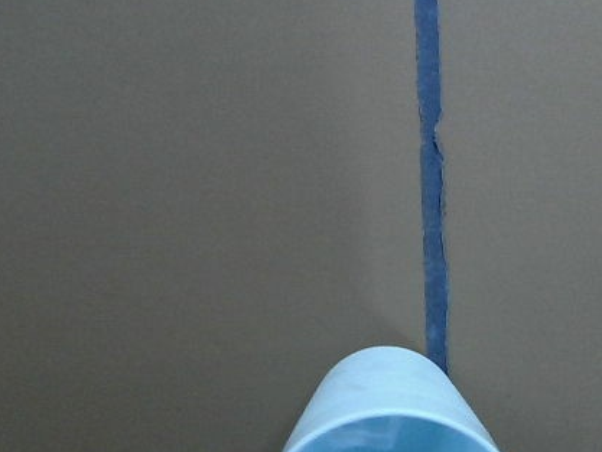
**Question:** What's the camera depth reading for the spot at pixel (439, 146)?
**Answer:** ~10.4 inches

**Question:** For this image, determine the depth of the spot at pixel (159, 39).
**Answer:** ~10.7 inches

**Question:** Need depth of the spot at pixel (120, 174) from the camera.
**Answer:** ~10.8 inches

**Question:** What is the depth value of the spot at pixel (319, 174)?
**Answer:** ~10.6 inches

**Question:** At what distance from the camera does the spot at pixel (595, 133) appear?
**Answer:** ~10.2 inches

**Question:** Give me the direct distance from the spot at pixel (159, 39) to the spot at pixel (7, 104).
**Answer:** ~2.6 inches

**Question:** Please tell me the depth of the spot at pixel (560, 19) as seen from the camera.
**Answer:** ~10.2 inches

